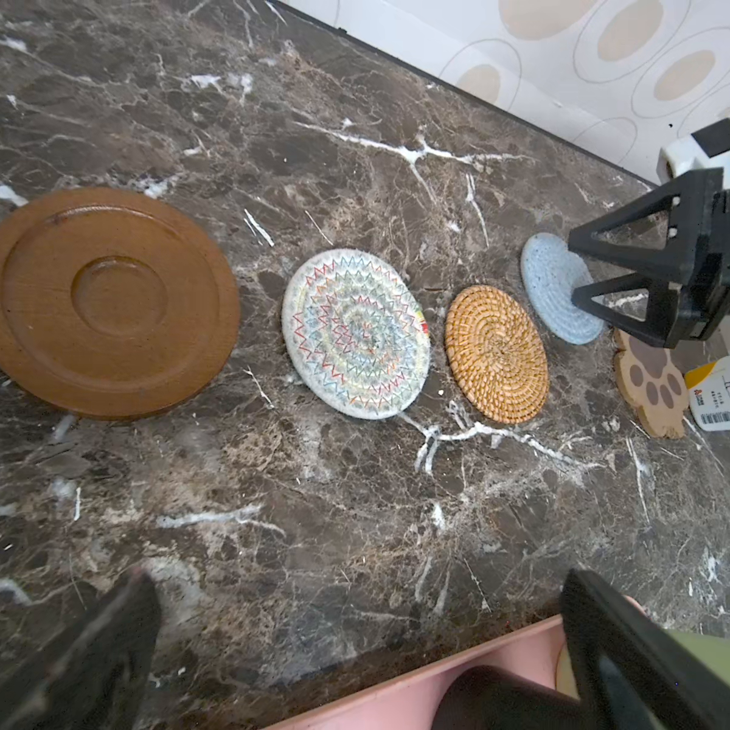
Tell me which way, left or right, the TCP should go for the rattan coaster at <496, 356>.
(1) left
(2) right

(2)

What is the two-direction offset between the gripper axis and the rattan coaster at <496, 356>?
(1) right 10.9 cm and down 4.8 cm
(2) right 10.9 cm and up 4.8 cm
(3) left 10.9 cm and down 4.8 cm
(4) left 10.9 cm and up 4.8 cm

(1)

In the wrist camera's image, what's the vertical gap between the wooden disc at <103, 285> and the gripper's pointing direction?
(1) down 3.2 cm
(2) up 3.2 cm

(2)

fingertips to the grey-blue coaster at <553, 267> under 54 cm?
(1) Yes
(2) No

(1)

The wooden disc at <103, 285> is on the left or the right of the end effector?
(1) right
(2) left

(2)

